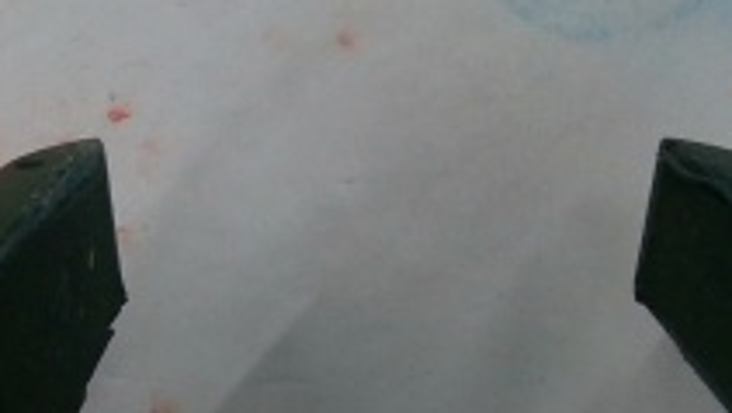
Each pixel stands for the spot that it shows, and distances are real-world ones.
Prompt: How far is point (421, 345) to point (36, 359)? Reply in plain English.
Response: Approximately 59 mm.

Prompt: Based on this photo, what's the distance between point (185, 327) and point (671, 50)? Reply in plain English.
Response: About 97 mm apart.

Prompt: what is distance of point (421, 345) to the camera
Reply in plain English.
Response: 118 mm.

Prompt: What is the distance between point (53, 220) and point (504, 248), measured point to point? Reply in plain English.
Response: Just about 70 mm.

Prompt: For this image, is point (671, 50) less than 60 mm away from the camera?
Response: no

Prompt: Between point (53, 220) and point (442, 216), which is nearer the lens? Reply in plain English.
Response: Closer: point (53, 220)

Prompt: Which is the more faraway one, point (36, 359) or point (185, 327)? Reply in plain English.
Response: Looks like point (185, 327).

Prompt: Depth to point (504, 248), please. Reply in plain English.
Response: 123 mm.

